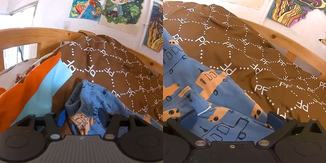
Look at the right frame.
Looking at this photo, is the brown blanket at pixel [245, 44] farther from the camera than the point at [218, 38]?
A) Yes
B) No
A)
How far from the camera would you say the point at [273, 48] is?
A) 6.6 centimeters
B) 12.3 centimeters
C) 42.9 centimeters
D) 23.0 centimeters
C)
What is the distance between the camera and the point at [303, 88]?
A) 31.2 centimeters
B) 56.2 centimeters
A)
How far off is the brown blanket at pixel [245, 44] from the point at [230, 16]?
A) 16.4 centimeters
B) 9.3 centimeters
A)
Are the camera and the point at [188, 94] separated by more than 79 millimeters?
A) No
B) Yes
B)
